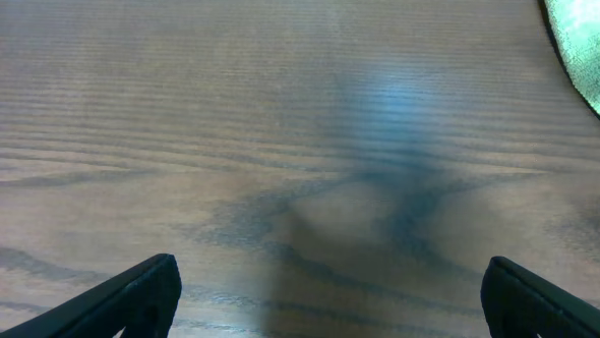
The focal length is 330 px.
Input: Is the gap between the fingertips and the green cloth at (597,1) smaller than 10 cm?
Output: no
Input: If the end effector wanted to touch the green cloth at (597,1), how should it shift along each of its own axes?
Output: right 20.6 cm, up 6.8 cm, forward 20.5 cm
